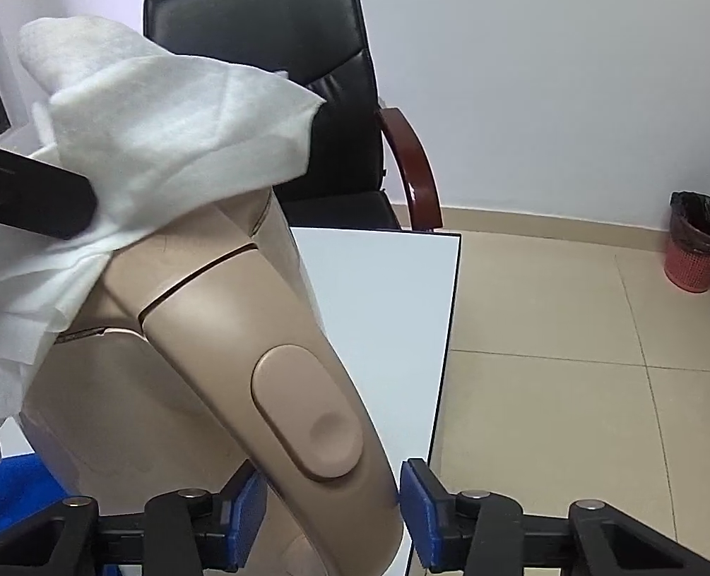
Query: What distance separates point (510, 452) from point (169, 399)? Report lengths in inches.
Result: approx. 45.3 inches
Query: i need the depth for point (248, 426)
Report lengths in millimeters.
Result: approx. 126 millimeters
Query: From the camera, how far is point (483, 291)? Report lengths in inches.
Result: approx. 62.6 inches
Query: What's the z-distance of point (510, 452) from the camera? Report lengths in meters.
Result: approx. 1.153 meters
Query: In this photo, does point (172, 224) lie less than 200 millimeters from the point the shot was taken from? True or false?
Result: true
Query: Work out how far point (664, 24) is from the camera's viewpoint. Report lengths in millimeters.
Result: approx. 1231 millimeters
